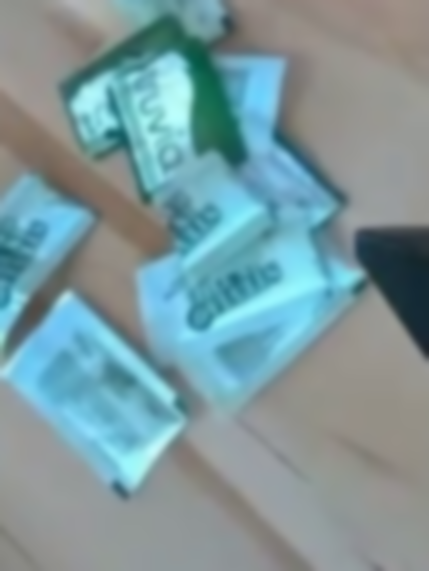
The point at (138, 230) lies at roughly 28.5 cm from the camera.
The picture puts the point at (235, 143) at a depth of 27.4 cm.
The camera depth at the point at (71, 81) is 30.7 cm.
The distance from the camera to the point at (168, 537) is 25.4 cm.
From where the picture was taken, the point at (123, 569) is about 25.6 cm away.
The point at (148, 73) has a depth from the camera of 28.8 cm.
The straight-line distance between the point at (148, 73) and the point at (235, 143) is 4.5 cm.
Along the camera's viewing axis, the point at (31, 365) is 28.3 cm out.
